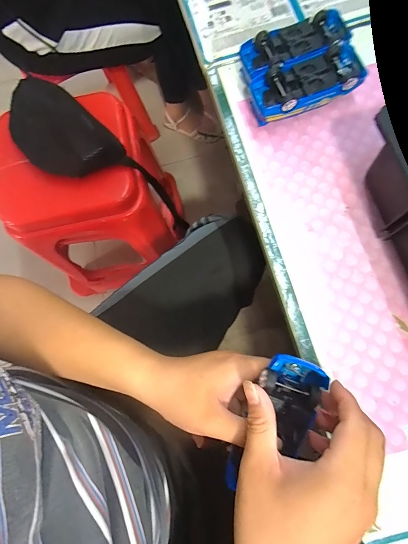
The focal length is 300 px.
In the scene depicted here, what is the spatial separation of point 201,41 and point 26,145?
0.421m

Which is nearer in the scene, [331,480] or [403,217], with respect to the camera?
[331,480]

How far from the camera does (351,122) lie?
15.31 inches

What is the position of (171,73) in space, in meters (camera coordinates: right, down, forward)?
(-0.117, -0.712, 1.084)

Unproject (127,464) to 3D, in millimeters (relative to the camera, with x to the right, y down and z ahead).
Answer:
(-75, 189, 296)

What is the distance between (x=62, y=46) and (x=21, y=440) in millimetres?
897

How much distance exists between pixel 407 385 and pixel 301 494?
189 millimetres

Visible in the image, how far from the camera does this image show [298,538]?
0.597ft

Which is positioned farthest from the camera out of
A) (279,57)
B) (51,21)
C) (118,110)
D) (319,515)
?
(51,21)

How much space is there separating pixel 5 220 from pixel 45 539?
0.588 m

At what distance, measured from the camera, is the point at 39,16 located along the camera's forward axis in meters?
0.774

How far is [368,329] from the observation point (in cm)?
32.3

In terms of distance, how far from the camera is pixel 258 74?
1.208ft

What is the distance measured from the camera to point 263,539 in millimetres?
189

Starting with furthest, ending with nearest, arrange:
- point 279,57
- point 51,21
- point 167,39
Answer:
point 167,39, point 51,21, point 279,57

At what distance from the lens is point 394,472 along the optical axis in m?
0.292

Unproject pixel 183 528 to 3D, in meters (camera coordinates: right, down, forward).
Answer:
(-0.028, 0.349, 0.411)

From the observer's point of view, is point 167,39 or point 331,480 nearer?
point 331,480

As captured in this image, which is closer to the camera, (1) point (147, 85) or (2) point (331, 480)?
(2) point (331, 480)

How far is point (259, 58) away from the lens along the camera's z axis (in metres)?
0.399

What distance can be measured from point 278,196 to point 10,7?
83.7 centimetres

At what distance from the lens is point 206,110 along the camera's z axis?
3.437 ft

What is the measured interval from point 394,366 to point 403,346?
0.024 m
